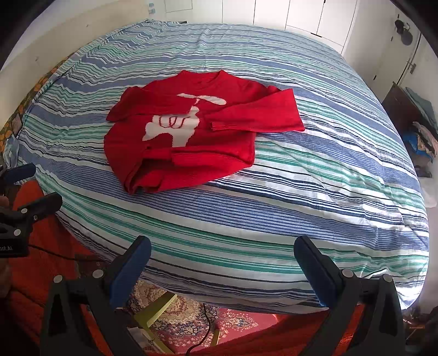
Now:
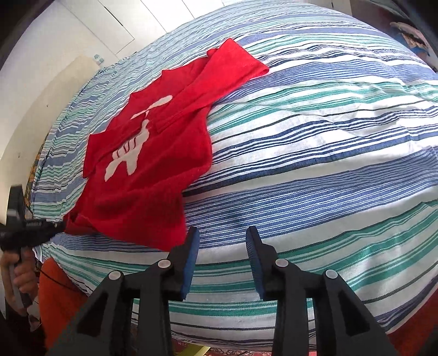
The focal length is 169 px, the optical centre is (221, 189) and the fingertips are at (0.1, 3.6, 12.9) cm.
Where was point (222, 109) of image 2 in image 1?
[265, 142]
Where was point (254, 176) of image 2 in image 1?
[274, 197]
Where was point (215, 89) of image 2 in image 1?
[265, 123]
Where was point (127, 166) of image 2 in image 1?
[172, 140]
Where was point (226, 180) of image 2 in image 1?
[256, 192]
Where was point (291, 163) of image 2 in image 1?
[295, 200]
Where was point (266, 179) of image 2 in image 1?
[279, 202]
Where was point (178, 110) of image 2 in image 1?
[232, 121]
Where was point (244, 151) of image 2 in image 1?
[273, 180]
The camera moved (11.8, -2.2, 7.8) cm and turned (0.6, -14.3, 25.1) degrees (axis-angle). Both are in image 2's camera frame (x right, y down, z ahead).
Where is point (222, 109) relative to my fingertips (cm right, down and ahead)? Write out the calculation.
In image 1: (265, 142)
Lens distortion: small
Without the rotation = (265, 142) rotated by (-0.6, 14.3, -25.1) degrees = (285, 115)
Parallax in x = 285 − 222 = 63 px
Pixels from centre = 285 − 221 = 64 px
Depth = (focal length × move right − pixels from centre × move ahead) / parallax = (169 × 11.8 − 64 × 7.8) / 63 = (1994.2 − 499.2) / 63 = 1495 / 63 = 23.7 cm
Right of the camera ≈ 0.0 cm
Down from the camera ≈ -12.1 cm
From the fingertips = (right, down, depth) − fingertips = (0.0, -12.1, 23.7) − (0.1, 3.6, 12.9) = (-0.1, -15.7, 10.8) cm
Would closing now pinch that exact spot? no
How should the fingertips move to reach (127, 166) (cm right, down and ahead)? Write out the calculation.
In image 1: (172, 140)
Lens distortion: too large to triangulate
Estimated depth ≈ 26.3 cm
Right of the camera ≈ -16.7 cm
Down from the camera ≈ -4.1 cm
From the fingertips = (right, down, depth) − fingertips = (-16.7, -4.1, 26.3) − (0.1, 3.6, 12.9) = (-16.8, -7.7, 13.4) cm
Would closing now pinch that exact spot? no
